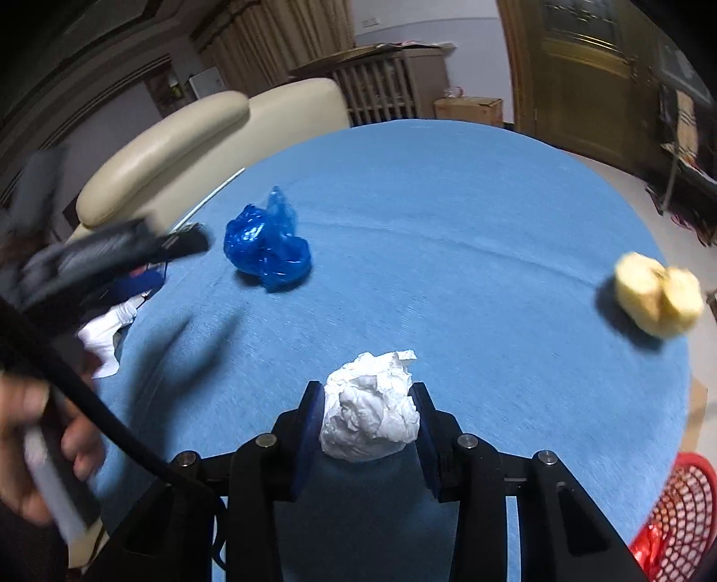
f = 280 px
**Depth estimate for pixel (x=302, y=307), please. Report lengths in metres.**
0.224 metres.

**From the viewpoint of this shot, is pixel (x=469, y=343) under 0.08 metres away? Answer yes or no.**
No.

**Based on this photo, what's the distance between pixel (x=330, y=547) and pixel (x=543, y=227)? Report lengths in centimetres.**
My estimate is 30.3 centimetres.

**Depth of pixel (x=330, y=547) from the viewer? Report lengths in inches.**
The camera is 4.4 inches from pixel (x=330, y=547).

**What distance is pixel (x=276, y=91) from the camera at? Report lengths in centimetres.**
Looks like 60.1 centimetres.

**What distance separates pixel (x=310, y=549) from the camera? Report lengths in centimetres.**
I'd say 11.1 centimetres.

